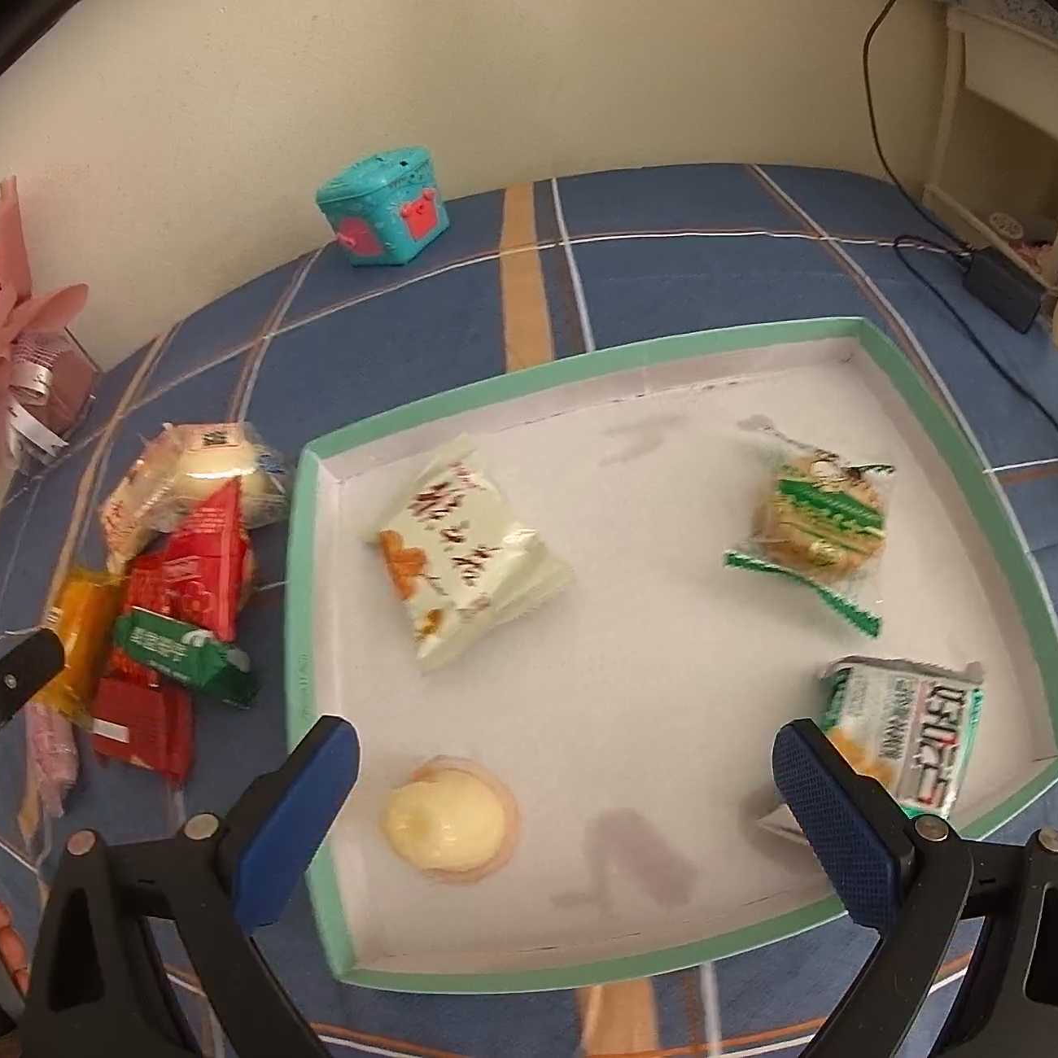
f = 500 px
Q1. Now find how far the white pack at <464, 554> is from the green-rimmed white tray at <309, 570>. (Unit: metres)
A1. ~0.072 m

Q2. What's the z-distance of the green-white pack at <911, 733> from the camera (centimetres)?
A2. ~12.0 cm

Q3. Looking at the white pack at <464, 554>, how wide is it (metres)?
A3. ~0.055 m

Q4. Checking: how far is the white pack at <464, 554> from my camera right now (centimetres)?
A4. ~18.4 cm

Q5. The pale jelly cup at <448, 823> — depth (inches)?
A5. ~5.3 in

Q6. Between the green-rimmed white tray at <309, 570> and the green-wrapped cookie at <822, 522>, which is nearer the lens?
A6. the green-wrapped cookie

